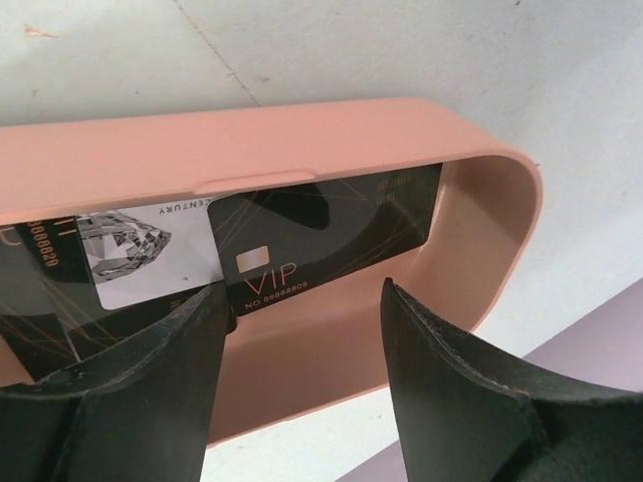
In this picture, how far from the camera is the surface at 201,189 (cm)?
Looks like 8.0 centimeters.
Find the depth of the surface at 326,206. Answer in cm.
It's 14.4 centimeters away.
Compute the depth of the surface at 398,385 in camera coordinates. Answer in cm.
12.0 centimeters or so.
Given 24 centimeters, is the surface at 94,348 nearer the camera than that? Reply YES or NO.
YES.
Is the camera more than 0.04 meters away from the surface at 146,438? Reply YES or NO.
YES.
